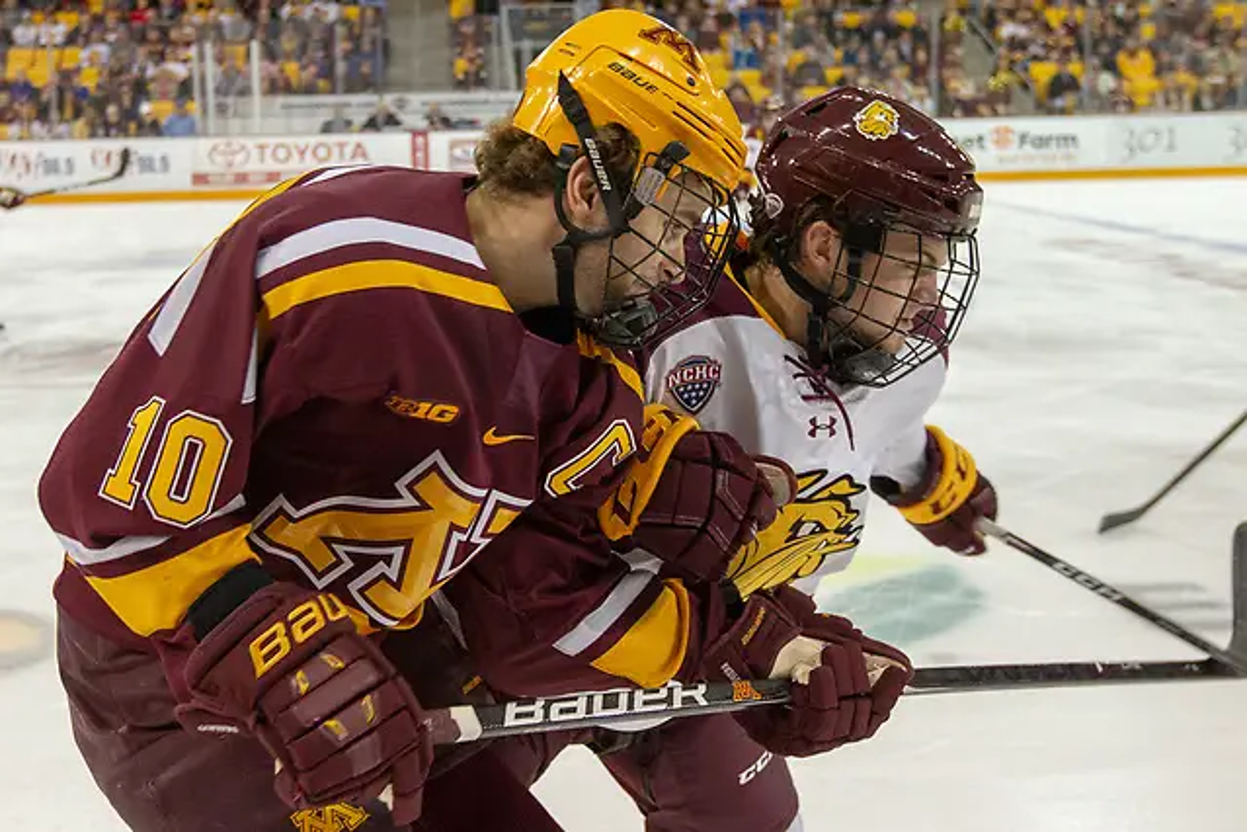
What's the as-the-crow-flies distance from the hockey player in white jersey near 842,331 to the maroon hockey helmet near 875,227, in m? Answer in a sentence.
A straight line from the hockey player in white jersey near 842,331 to the maroon hockey helmet near 875,227 would be 0.13 m long.
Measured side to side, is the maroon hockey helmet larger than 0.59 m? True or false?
false
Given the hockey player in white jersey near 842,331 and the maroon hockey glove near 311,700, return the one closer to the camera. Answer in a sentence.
Of the maroon hockey glove near 311,700 and the hockey player in white jersey near 842,331, the one nearer the lens is the maroon hockey glove.
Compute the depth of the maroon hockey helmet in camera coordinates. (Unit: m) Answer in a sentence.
The maroon hockey helmet sits 2.52 m from the camera.
